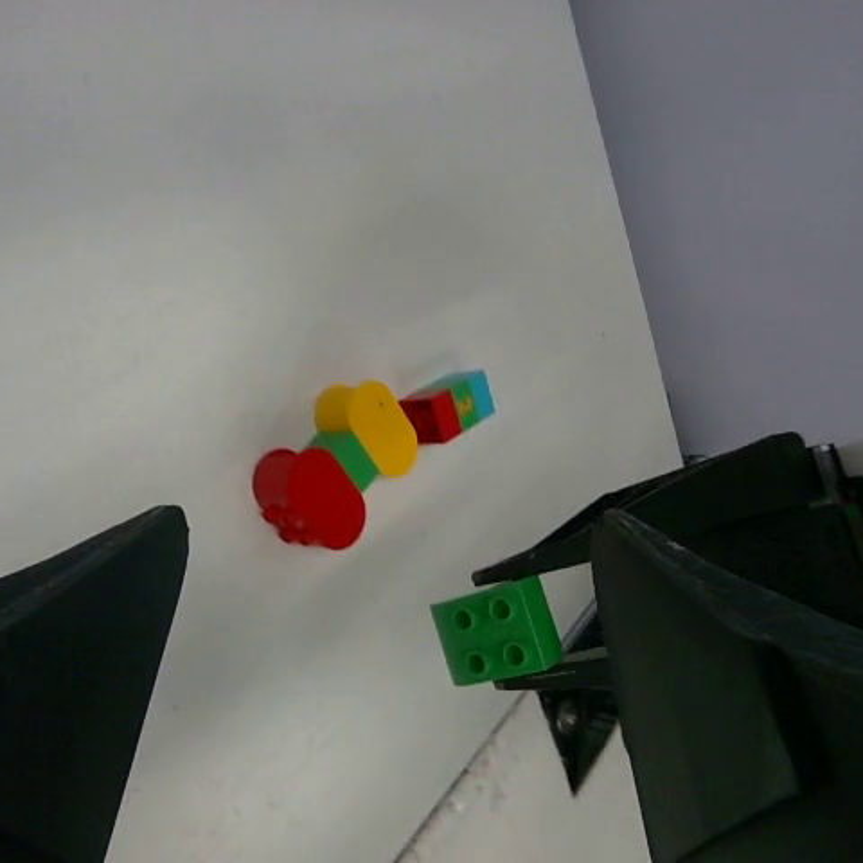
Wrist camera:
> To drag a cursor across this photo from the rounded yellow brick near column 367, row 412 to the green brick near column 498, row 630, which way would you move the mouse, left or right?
right
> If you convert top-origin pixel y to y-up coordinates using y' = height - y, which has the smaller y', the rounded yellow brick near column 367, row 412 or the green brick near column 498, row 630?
the green brick
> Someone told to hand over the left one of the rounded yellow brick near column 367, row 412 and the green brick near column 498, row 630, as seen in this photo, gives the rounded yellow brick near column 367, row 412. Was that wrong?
no
